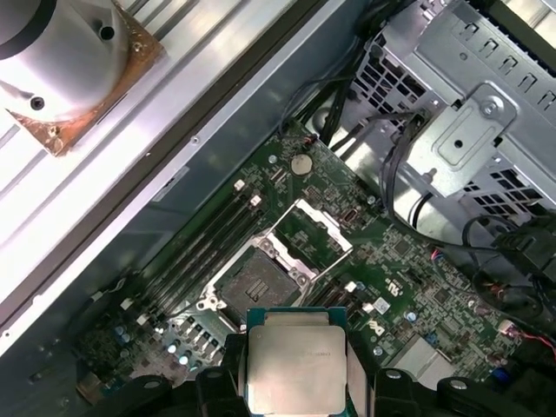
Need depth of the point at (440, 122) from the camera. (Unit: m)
The point at (440, 122) sits about 0.248 meters away.
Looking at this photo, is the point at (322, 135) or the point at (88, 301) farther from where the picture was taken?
The point at (322, 135), by depth.
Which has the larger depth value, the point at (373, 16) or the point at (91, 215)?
That's the point at (373, 16).
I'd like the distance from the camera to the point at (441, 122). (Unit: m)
About 0.248 meters.
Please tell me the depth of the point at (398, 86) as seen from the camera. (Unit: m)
I'd say 0.280 meters.
